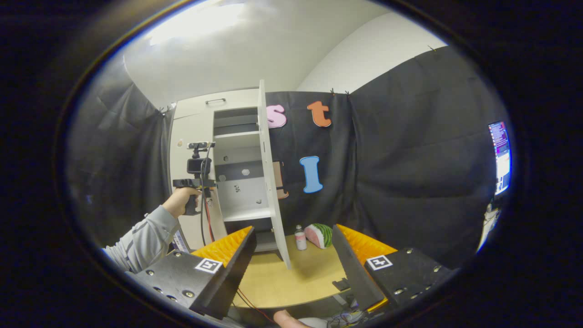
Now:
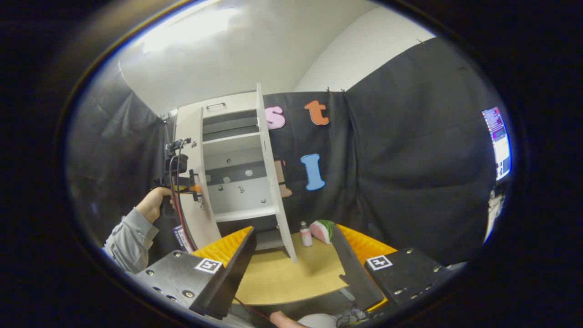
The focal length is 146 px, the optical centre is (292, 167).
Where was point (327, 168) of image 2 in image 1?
[326, 172]
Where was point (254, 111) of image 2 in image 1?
[255, 109]
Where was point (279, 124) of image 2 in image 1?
[280, 123]
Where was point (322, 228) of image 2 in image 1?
[317, 233]
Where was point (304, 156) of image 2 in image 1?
[304, 158]
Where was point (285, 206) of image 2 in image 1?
[281, 208]
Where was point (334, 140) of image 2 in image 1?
[335, 143]
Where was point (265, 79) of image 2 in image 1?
[268, 76]
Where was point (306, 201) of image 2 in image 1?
[302, 204]
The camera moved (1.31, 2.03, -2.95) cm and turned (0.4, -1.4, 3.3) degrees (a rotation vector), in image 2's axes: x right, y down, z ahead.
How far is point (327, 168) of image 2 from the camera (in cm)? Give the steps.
In image 1: (326, 172)
Lens distortion: small
Without the rotation = (326, 172) rotated by (-0.4, 1.4, -3.3) degrees = (330, 171)
Shift in x = 330 − 327 = 3 px, too small to triangulate
Estimated depth ≈ 117.8 cm
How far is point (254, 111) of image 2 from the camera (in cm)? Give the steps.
In image 1: (255, 109)
Lens distortion: too large to triangulate
Estimated depth ≈ 77.8 cm
